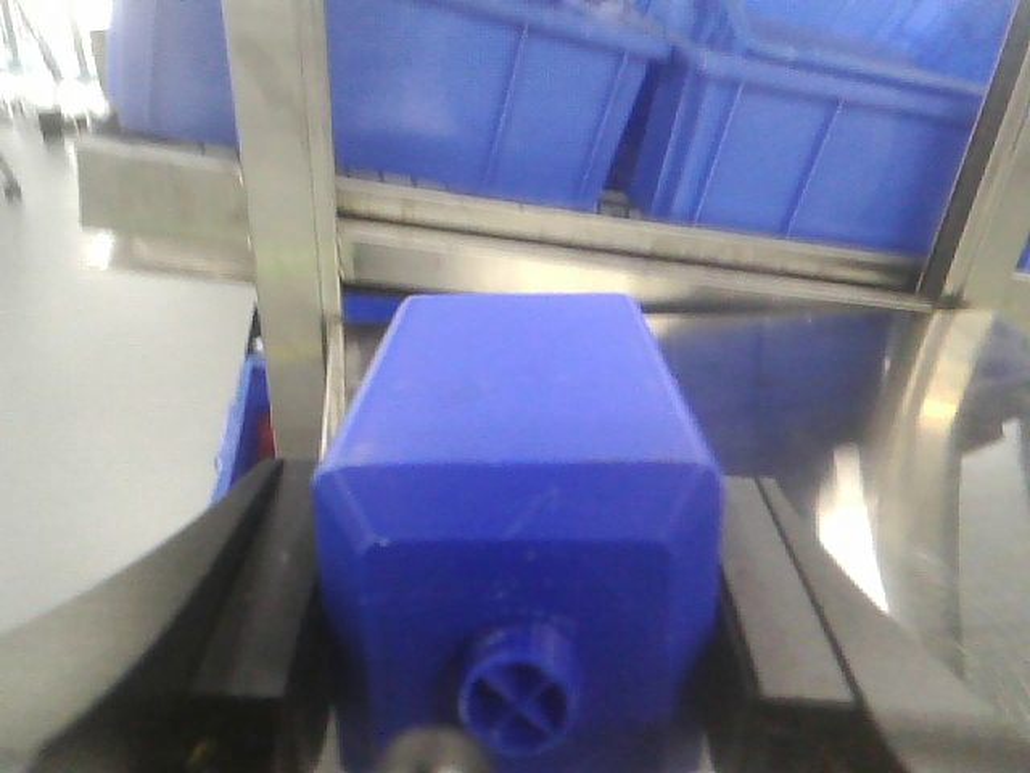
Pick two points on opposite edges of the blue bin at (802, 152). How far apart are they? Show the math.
Real span ≈ 16.4 cm
Edge pixels: (791, 235), (817, 52)
Span in pixels = √((817 - 791)² + (235 - 52)²) = 185 px
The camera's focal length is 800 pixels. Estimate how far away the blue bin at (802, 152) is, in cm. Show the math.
Distance = focal length × real span / span in pixels = 800 × 16.4 / 185 = 70.9 cm
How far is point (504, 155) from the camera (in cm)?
72.6
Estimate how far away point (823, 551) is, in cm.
9.5
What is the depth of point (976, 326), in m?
0.715
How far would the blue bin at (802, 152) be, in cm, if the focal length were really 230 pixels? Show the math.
Distance = focal length × real span / span in pixels = 230 × 16.4 / 185 = 20.4 cm
